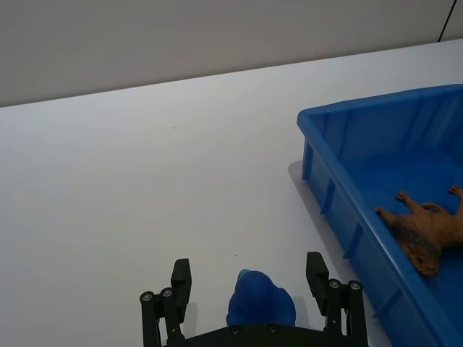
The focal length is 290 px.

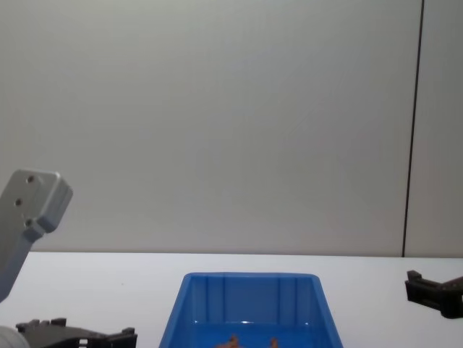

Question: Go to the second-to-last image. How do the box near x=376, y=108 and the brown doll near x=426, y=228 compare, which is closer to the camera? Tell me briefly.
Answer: The brown doll is the nearer one.

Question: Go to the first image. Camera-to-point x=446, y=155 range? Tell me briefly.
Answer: Approximately 29.9 centimetres.

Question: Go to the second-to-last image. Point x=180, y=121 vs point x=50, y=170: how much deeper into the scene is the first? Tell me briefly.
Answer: Roughly 6.1 centimetres.

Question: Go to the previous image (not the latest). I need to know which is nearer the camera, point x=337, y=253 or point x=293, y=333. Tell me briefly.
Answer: Point x=293, y=333 is the nearer one.

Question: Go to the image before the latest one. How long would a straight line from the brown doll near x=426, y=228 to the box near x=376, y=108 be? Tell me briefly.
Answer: roughly 11.7 centimetres

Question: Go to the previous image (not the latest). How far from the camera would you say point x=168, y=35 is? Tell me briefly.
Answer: Roughly 40.6 centimetres.

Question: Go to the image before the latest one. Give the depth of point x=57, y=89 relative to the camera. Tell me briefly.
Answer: I'd estimate 42.0 centimetres.

